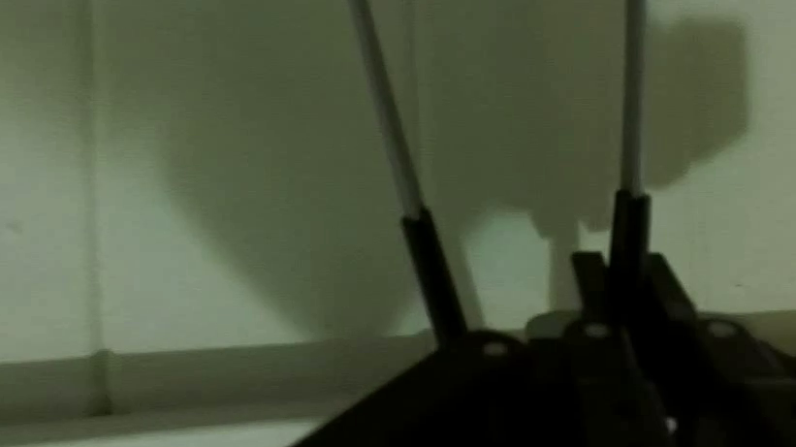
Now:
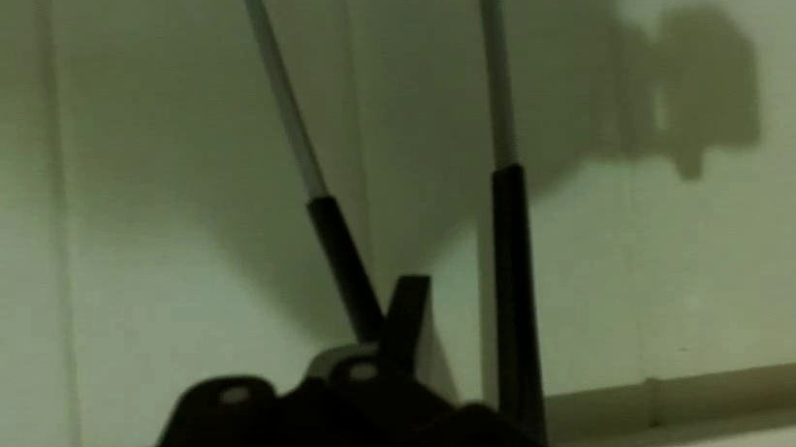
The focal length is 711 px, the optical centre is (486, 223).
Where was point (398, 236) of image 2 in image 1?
[449, 143]
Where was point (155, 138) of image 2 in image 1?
[193, 17]
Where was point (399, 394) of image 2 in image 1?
on the gripper
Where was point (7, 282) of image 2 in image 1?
[26, 164]
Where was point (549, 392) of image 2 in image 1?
hidden
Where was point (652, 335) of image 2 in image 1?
[707, 268]
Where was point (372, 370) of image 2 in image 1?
on the gripper
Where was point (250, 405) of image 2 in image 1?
on the gripper
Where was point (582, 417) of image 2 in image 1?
hidden
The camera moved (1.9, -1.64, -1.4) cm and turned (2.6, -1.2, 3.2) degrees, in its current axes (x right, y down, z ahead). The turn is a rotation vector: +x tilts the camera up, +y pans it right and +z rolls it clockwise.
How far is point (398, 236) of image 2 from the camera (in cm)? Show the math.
In image 1: (449, 143)
Lens distortion: small
Corrected for the turn = (449, 143) rotated by (-2.6, 1.2, -3.2) degrees = (461, 177)
Parallax in x = 461 - 398 = 63 px
Pixels from centre = 461 - 486 = -25 px
Depth = (focal length · move right - pixels from centre · move ahead) / parallax = (711 · 1.9 - (-25) · (-1.4)) / 63 = (1350.9 - 35) / 63 = 1315.9 / 63 = 20.9 cm
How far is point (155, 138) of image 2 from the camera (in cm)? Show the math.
In image 1: (193, 17)
Lens distortion: small
Corrected for the turn = (193, 17) rotated by (-2.6, 1.2, -3.2) degrees = (204, 69)
Parallax in y = 69 - 138 = -69 px
Pixels from centre = 69 - 223 = -154 px
Depth = (focal length · move down - pixels from centre · move ahead) / parallax = (711 · (-1.64) - (-154) · (-1.4)) / (-69) = (-1166.04 - 215.6) / (-69) = -1381.64 / (-69) = 20.0 cm
